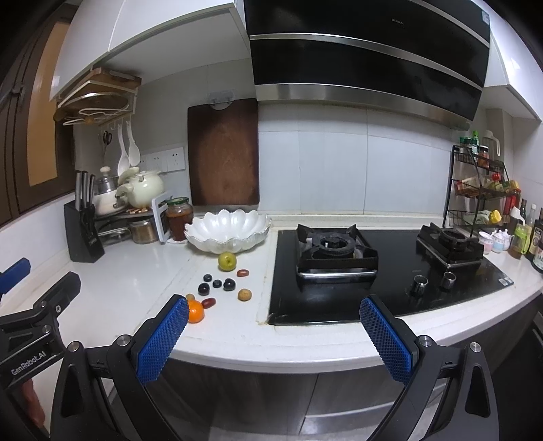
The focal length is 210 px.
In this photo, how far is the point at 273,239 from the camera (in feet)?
2.279

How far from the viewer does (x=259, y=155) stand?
717mm

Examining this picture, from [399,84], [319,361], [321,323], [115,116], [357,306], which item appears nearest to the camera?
[319,361]

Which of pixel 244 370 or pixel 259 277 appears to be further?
pixel 259 277

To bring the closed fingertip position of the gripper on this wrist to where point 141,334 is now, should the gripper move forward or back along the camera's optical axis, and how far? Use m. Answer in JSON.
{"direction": "back", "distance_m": 0.061}

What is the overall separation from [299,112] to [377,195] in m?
0.432

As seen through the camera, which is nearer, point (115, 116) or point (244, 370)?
point (244, 370)

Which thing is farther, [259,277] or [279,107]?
[279,107]

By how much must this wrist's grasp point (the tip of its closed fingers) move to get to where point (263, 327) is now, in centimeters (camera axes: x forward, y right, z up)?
(21.9, -2.0, -13.2)

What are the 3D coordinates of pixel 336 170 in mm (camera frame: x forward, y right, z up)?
(721, 226, 232)

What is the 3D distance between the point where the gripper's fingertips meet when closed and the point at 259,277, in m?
0.375

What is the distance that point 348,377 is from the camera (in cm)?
32.5

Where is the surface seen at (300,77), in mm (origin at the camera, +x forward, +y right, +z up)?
(495, 78, 463)

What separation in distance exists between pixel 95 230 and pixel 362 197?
40.50 inches

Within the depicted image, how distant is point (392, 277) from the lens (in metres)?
0.454

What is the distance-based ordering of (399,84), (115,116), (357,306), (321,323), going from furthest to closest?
(115,116), (399,84), (357,306), (321,323)

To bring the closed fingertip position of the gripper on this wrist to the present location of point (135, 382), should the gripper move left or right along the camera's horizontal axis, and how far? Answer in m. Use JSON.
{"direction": "left", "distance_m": 0.046}

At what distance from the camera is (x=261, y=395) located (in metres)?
0.372

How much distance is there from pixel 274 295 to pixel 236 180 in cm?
46.1

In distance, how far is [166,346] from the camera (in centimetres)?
7.8

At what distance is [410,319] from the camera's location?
1.062 feet

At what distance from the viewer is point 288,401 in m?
0.385

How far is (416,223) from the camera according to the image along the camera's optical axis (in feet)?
2.460

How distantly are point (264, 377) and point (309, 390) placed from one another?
0.395 feet

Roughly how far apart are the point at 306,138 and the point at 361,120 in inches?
8.84

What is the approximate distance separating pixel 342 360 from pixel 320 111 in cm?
73.3

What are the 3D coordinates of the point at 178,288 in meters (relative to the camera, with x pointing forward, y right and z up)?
(0.452, -0.230, -0.132)
